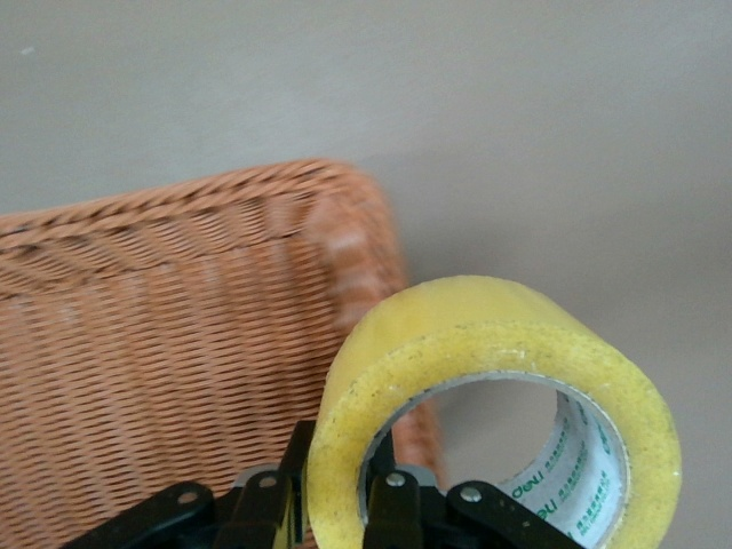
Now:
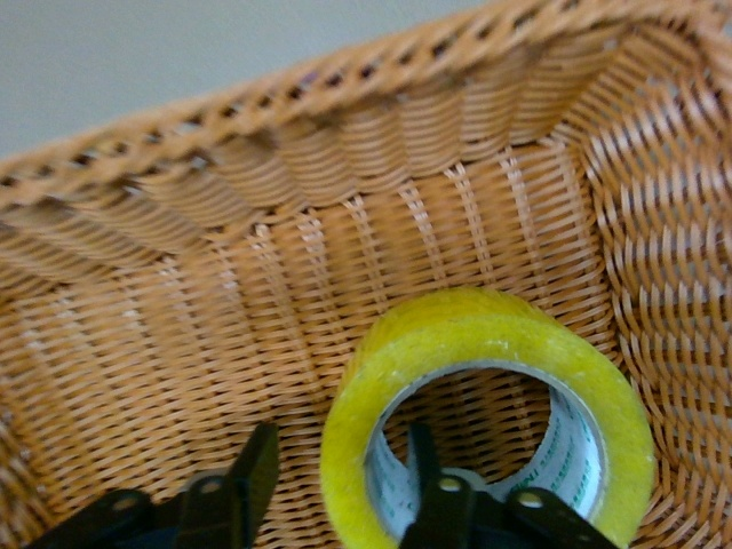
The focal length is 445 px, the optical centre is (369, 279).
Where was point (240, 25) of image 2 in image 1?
[86, 136]
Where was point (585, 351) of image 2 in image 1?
moved
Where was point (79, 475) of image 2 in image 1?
out of view
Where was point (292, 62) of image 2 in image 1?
[125, 166]
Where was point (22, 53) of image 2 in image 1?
out of view
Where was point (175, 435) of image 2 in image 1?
[22, 427]
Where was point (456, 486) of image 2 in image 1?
on the gripper
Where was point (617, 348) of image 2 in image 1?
hidden
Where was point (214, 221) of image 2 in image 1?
[56, 277]
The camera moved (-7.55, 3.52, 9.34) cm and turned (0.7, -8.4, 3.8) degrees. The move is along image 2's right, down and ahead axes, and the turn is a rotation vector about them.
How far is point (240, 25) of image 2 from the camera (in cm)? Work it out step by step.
Same point in image 1: (86, 136)
Lens distortion: small
Corrected for the turn = (86, 136) rotated by (-0.7, 8.4, -3.8) degrees = (163, 168)
Parallax in y = 168 - 25 = 143 px
Pixels from centre = 168 - 279 = -111 px
Depth = (focal length * move down - pixels from centre * move ahead) / parallax = (445 * 3.52 - (-111) * 9.34) / 143 = (1566.4 - (-1036.74)) / 143 = 2603.14 / 143 = 18.2 cm
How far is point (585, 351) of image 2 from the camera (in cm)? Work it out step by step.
Same point in image 1: it moved, so can't triangulate
Estimated depth ~ 13.8 cm
